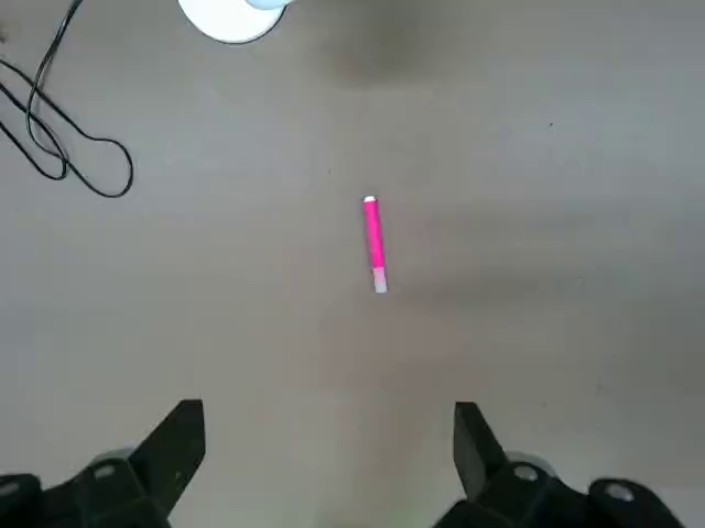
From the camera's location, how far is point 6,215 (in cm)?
57.9

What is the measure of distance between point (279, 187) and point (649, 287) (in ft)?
1.78

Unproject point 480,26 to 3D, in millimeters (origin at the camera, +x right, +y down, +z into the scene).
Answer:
(160, -309, 537)

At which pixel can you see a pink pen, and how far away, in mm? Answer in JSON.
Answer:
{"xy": [375, 243], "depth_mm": 583}

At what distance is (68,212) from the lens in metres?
0.58

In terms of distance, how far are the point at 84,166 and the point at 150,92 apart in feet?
0.44

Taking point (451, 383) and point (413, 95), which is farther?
point (451, 383)

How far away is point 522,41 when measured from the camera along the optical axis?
0.54m

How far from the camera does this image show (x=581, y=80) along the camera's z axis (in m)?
0.55

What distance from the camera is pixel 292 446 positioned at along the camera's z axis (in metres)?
0.65

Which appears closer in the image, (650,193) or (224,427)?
(650,193)

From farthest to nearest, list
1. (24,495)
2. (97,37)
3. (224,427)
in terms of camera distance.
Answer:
1. (224,427)
2. (97,37)
3. (24,495)

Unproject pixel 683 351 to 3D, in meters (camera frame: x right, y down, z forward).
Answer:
(0.488, 0.121, 0.628)

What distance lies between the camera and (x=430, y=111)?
21.93 inches

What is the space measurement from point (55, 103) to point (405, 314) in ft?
1.78

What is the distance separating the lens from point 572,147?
568mm

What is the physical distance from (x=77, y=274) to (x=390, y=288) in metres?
0.44

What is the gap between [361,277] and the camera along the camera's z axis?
600 mm
